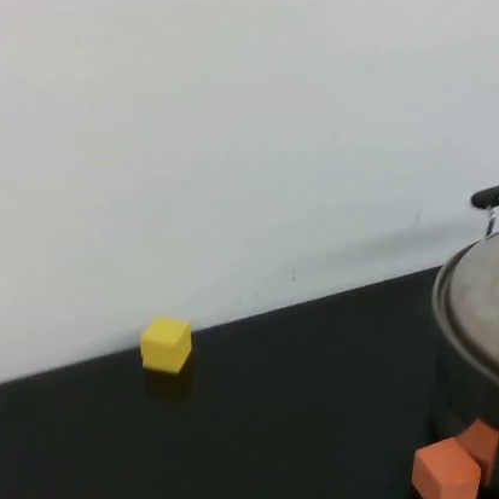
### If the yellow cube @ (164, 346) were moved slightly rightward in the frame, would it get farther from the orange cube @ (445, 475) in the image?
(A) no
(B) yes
A

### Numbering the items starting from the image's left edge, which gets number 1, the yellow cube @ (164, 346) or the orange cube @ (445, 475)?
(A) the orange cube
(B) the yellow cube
B

